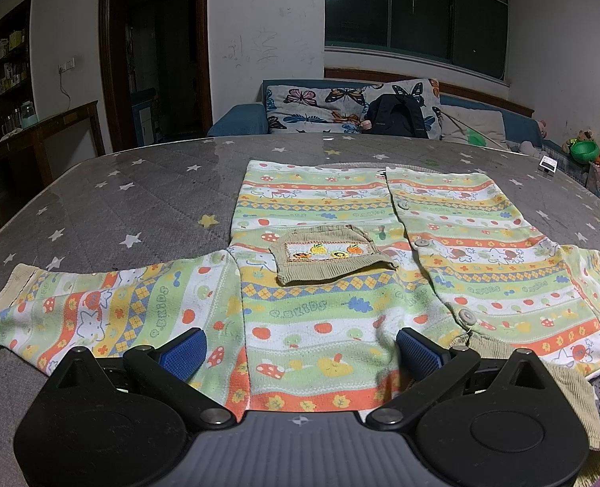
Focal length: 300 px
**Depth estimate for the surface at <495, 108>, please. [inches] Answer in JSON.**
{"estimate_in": 67.9}

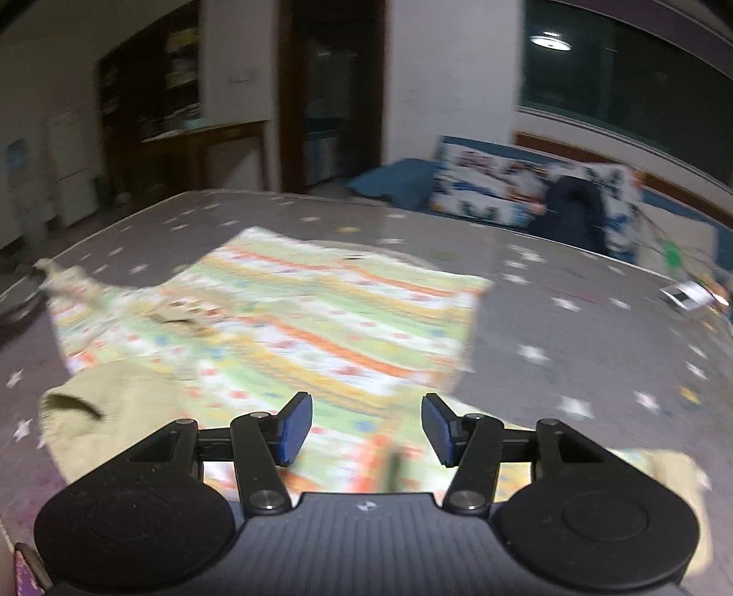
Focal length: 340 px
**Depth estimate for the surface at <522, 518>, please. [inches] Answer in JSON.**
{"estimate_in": 1.9}

